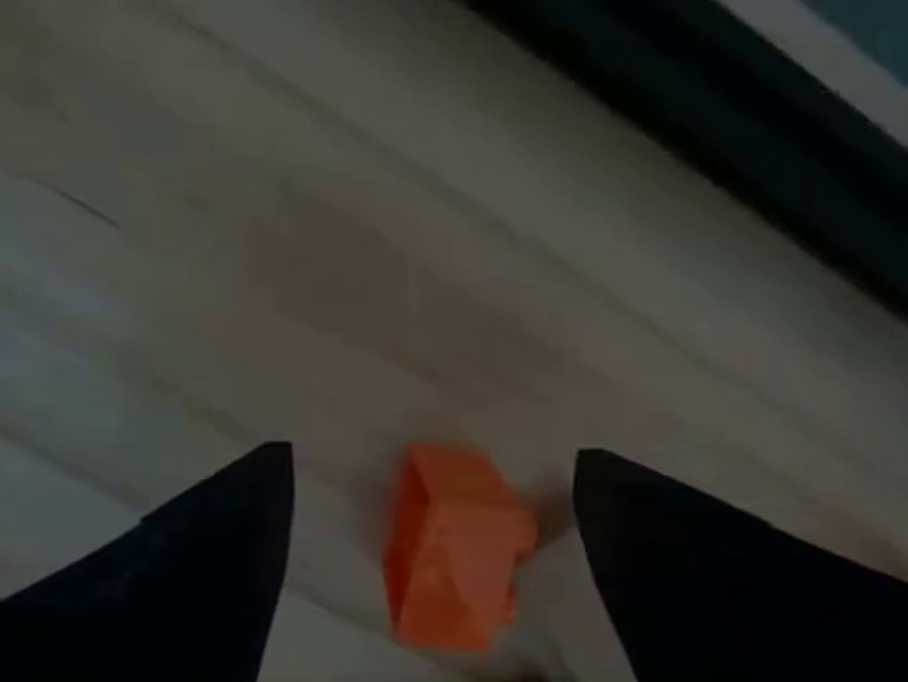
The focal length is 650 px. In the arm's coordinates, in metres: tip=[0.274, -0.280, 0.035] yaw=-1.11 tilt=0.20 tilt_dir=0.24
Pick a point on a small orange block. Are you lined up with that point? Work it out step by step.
Small orange block: pixel (462, 542)
Spot straight below the gripper: (417, 407)
Offset right in the image ≈ 0.007 m
Offset up in the image ≈ -0.020 m
Image right, in the arm's axes = (cos(yaw), sin(yaw)) = (cos(-1.11), sin(-1.11)) = (0.445, -0.896)
Image up, in the arm's axes = (-sin(yaw), cos(yaw)) = (0.896, 0.445)
Move = offset right · image right + offset up · image up = 0.007 · (0.445, -0.896) + (-0.020) · (0.896, 0.445) = (-0.015, -0.015) m
Goal = tip + move = (0.274, -0.280) + (-0.015, -0.015) = (0.259, -0.295) m
Length of the move = √((-0.015)² + (-0.015)²) = 0.021 m
Lined up (within 0.02 m)? 0.021 ≥ 0.02, so no
